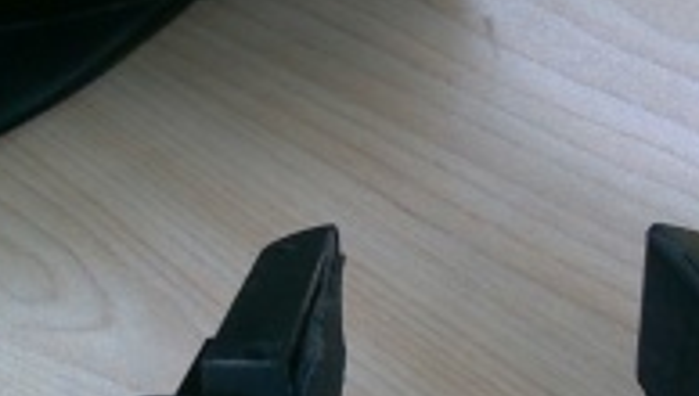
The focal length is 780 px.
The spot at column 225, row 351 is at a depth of 7 cm.
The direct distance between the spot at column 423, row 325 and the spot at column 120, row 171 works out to 8 cm.
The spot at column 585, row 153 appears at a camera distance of 17 cm.
